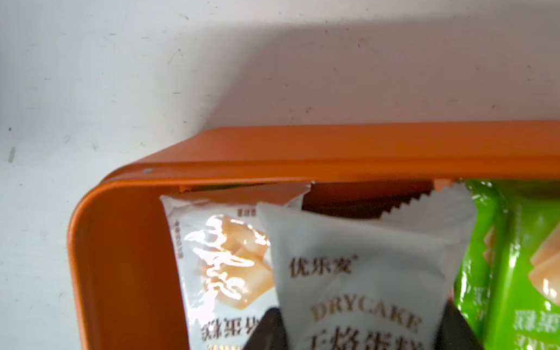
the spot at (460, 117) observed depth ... 0.133 metres
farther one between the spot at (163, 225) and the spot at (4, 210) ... the spot at (4, 210)
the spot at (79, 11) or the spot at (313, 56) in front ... the spot at (313, 56)
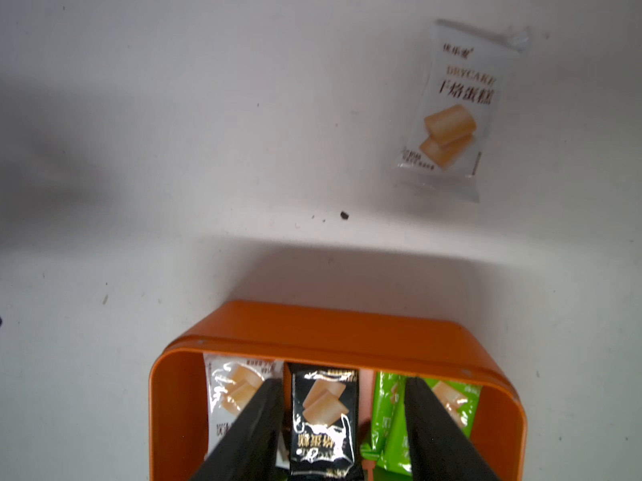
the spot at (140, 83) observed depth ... 0.185 metres
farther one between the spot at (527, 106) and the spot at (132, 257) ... the spot at (132, 257)
